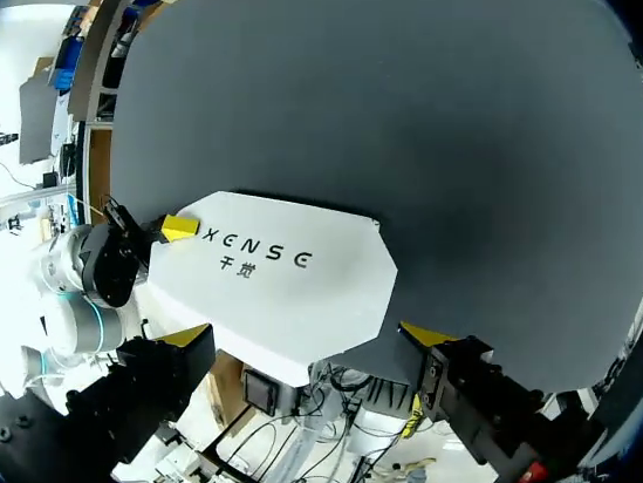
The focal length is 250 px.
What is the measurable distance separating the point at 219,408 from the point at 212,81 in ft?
4.899

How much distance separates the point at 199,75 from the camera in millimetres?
305

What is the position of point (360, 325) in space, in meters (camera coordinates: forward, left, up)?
(0.160, -0.027, -0.057)

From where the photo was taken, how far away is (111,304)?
0.192 m

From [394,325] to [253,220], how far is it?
19.7 cm

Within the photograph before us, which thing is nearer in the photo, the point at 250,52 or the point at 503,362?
the point at 503,362

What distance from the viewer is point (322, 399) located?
1040mm

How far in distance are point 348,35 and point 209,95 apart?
0.226 meters

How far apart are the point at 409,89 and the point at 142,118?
520mm

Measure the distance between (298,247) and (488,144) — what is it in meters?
0.217

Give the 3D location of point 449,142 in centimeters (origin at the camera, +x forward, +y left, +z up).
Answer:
(21.1, -13.0, 9.9)

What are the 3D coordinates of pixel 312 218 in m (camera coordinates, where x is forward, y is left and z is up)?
(0.230, 0.009, 0.021)

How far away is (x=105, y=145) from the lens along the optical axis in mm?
880

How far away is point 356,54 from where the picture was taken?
222mm

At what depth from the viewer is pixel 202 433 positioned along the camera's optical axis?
200.5cm

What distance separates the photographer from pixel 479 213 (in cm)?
21.4

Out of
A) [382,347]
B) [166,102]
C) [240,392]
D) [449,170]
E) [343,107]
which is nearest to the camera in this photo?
[449,170]

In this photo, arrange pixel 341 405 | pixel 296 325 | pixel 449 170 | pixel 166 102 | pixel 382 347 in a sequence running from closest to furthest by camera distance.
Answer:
pixel 296 325 < pixel 449 170 < pixel 382 347 < pixel 166 102 < pixel 341 405

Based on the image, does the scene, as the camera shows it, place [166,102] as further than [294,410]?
No

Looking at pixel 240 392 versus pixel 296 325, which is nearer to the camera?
pixel 296 325

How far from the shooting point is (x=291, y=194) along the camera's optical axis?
288 millimetres

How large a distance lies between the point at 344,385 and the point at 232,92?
4.096 ft

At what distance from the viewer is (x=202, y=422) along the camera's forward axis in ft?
6.181
